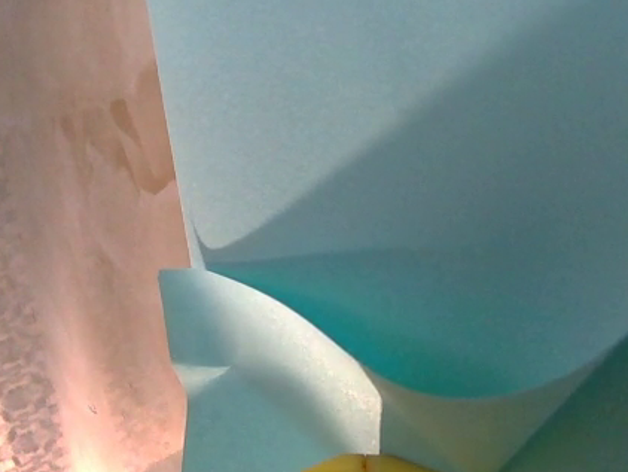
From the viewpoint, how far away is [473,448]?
73 mm

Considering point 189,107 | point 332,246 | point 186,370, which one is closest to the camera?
point 332,246

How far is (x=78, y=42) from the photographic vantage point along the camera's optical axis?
14.5cm

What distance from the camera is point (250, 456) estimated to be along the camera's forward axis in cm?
11.9

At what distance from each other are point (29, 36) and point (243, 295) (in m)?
0.113

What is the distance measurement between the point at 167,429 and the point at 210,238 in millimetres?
71

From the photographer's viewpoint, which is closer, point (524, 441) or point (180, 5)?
point (524, 441)

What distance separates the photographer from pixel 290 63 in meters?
0.086

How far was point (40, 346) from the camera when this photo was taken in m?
0.251

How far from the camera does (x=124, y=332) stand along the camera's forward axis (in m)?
0.167

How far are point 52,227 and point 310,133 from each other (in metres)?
0.140

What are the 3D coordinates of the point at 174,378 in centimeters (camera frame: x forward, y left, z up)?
(14.7, 3.4, -3.6)

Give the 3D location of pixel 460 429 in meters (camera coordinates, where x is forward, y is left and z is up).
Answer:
(0.074, -0.019, -0.025)

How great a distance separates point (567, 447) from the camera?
6.2 centimetres

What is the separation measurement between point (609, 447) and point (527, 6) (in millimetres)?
46

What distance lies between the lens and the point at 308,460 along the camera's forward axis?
103mm

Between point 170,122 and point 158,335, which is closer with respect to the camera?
point 170,122

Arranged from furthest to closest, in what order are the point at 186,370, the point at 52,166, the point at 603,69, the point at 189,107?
the point at 52,166 > the point at 186,370 > the point at 189,107 > the point at 603,69

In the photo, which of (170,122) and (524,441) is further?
(170,122)

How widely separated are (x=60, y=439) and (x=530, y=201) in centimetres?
26.6

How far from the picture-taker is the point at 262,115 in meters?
0.093

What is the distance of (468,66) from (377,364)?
44 mm

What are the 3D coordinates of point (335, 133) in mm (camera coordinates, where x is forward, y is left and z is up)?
(82, -3, 14)
